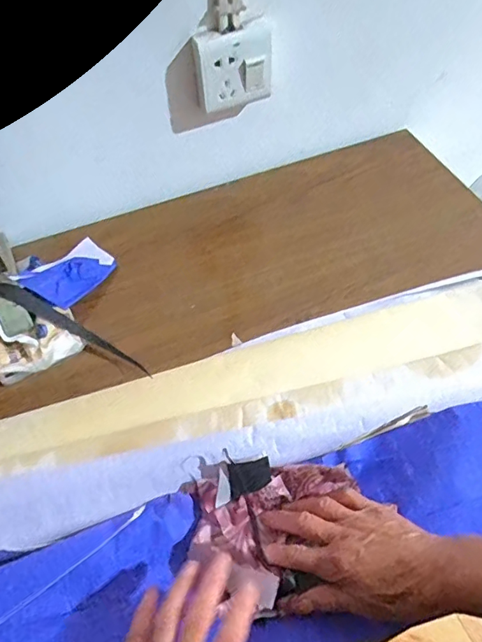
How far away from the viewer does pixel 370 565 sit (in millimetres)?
363

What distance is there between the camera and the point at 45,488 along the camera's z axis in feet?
1.428

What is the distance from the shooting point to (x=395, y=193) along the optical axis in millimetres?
650

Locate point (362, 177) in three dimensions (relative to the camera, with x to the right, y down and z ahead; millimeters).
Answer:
(160, -190, 659)

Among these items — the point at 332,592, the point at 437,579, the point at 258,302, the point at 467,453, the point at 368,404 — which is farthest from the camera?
the point at 258,302

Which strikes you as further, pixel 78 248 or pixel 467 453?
pixel 78 248

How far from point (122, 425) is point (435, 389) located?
0.297 metres

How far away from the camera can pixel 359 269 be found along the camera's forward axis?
60.5 cm

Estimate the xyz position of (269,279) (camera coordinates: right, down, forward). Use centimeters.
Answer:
(3.4, -5.0, 60.5)

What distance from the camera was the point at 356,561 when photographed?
1.208 feet

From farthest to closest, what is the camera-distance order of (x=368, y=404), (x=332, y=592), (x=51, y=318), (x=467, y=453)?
(x=51, y=318) > (x=368, y=404) > (x=467, y=453) > (x=332, y=592)

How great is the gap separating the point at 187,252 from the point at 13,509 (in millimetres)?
341

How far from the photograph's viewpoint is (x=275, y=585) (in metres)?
0.385

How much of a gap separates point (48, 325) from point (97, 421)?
0.134m

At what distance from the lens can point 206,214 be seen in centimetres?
65.7

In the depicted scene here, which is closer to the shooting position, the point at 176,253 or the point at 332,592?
the point at 332,592

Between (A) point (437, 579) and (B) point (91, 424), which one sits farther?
(B) point (91, 424)

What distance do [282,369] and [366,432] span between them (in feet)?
0.328

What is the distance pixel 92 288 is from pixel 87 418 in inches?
7.00

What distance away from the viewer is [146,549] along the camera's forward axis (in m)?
0.425

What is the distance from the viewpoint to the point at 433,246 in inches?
24.68

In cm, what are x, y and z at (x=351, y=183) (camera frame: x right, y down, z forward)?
(14.5, -18.0, 65.7)

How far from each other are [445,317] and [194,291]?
28.3 cm
